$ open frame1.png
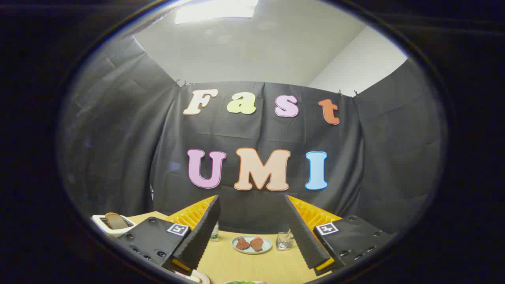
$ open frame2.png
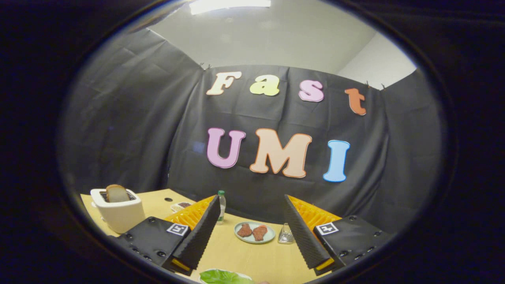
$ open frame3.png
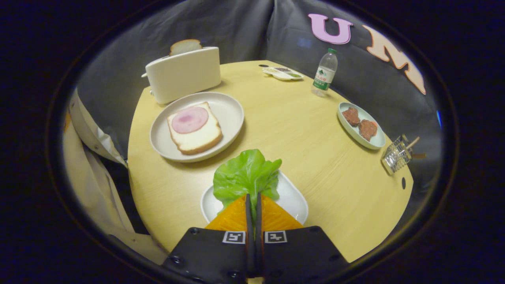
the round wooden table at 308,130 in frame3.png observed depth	282 millimeters.
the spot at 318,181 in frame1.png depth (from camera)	791 millimeters.
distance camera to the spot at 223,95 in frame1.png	1028 millimeters.
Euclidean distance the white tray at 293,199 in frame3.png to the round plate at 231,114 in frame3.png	226 millimeters.
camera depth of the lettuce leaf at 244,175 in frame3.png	152 millimeters.
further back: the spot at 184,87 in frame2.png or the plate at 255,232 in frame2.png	The spot at 184,87 in frame2.png.
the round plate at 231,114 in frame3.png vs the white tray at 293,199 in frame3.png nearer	The white tray.
